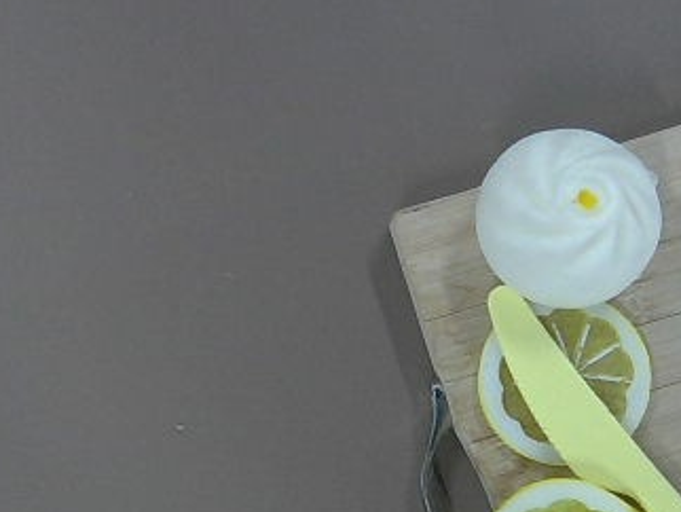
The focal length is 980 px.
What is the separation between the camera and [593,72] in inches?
14.82

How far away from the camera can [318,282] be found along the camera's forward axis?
362 millimetres

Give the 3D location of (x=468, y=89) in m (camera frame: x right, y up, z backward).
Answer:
(0.048, 0.062, -0.374)

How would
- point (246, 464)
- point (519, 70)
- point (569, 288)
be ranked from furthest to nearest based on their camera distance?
point (519, 70)
point (246, 464)
point (569, 288)

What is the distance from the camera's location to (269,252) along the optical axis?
36.3 cm

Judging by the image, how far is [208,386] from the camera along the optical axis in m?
0.356

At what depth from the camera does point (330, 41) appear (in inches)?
14.81

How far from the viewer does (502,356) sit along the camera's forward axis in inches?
13.41

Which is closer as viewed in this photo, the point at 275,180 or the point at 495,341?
the point at 495,341

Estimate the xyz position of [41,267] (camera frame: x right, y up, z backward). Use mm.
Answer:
(-112, -4, -362)

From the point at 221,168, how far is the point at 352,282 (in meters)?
0.065

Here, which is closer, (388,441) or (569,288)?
(569,288)

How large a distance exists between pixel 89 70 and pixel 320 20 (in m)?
0.090

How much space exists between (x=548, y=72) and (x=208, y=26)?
129mm

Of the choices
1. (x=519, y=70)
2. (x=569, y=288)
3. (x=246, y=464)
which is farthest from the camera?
(x=519, y=70)

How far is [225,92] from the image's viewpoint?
14.67 inches

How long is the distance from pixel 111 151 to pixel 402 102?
111 mm

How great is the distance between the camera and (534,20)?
37.9 centimetres

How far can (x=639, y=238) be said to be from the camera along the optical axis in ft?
1.053

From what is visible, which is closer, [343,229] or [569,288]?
[569,288]

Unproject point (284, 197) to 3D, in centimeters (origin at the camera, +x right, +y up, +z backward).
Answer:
(-2.1, 2.2, -36.7)

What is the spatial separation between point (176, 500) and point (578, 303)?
15.6cm

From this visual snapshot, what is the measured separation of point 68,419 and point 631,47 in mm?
250
